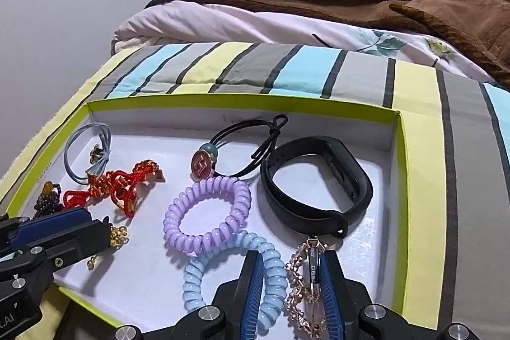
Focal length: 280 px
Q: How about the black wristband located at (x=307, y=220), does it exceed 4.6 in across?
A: No.
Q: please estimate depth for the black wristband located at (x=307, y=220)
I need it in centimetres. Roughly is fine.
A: 13
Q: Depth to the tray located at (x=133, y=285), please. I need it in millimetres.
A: 133
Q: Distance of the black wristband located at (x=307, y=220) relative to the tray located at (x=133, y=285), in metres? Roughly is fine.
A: 0.10
